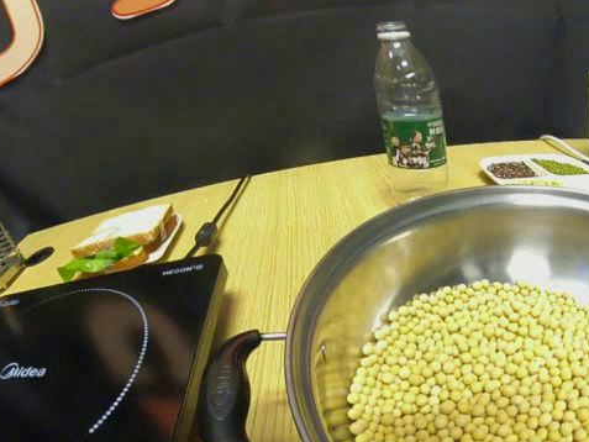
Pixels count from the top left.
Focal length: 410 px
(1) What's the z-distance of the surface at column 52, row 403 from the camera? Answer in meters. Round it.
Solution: 0.16 m
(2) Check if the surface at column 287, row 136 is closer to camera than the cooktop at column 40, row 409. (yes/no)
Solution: no
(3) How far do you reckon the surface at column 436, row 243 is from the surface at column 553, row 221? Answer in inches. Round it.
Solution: 4 in
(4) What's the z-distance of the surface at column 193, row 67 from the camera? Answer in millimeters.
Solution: 580 mm
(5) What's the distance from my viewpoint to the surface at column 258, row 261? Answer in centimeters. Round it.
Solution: 37 cm
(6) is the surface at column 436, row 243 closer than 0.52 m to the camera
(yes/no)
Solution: yes
